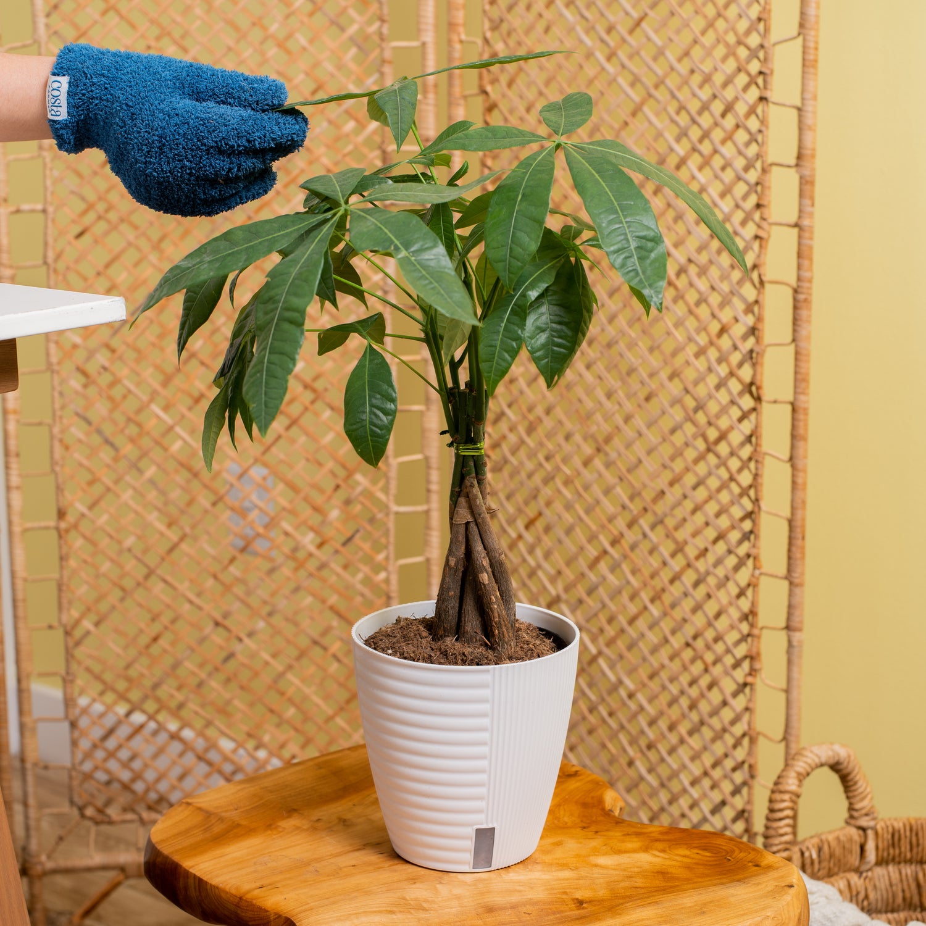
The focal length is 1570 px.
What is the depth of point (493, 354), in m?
1.069
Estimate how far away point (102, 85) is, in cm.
111.6
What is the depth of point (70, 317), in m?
0.958
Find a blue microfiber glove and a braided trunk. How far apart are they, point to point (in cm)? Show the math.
Blue microfiber glove: pixel (172, 126), depth ≈ 108.9 cm
Braided trunk: pixel (473, 554), depth ≈ 116.8 cm
Difference across the image ≈ 36.7 cm
Depth difference = 116.8 - 108.9 = 7.9 cm
Total distance = sqrt(difference across the image^2 + depth difference^2) = sqrt(36.7^2 + 7.9^2) = 37.5 cm
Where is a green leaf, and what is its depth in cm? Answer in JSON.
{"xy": [431, 72], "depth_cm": 116.2}
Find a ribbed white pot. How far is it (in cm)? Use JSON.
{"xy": [465, 746], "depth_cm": 111.9}
